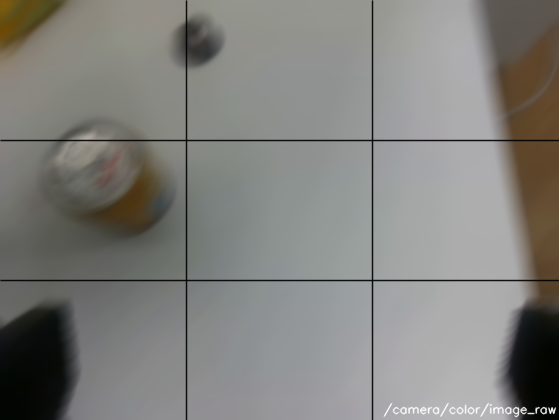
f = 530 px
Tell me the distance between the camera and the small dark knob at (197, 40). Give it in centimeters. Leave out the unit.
44.7
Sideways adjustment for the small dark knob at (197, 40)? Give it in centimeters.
left: 6.1
